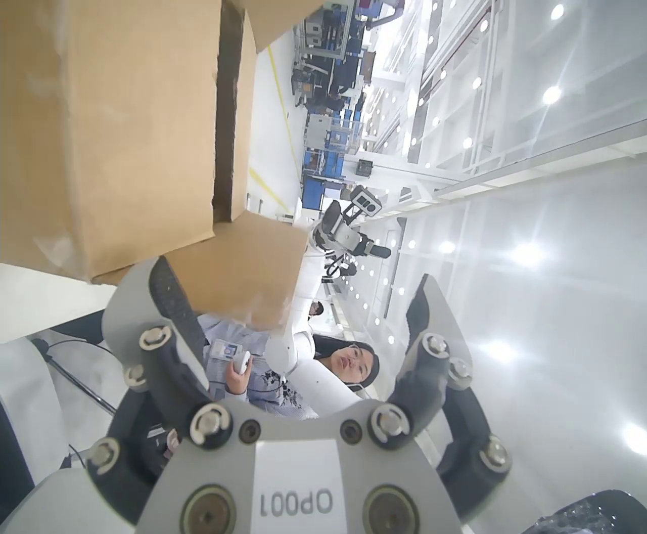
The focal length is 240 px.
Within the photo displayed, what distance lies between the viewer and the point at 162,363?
0.070 m

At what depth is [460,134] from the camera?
16.358 feet

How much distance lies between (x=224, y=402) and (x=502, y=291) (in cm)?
569.6

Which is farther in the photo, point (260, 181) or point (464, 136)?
point (464, 136)

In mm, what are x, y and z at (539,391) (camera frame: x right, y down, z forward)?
(3787, 2094, 3649)

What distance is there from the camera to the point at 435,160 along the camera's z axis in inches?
218.51

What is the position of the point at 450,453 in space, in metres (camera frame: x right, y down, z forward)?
(0.043, 0.057, 0.069)

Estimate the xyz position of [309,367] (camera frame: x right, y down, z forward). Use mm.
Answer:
(5, 262, 602)

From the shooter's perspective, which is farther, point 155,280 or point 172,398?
point 155,280

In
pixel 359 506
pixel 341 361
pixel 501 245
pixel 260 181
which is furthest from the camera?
pixel 501 245

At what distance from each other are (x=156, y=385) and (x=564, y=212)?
18.328ft

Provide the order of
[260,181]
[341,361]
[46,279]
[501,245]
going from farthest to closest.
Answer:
[501,245]
[260,181]
[341,361]
[46,279]

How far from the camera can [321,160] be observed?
6942 millimetres

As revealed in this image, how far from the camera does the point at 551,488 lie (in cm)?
316.0

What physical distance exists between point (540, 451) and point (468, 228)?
13.364ft

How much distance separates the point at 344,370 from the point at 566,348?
4649 millimetres

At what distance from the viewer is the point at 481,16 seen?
406.4 cm

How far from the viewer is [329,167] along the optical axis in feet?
22.896

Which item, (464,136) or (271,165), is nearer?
(271,165)

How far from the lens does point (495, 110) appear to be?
4.358m

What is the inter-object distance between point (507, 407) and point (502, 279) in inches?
89.31

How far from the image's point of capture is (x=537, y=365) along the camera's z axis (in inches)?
147.35

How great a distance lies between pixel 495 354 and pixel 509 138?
404.8 centimetres
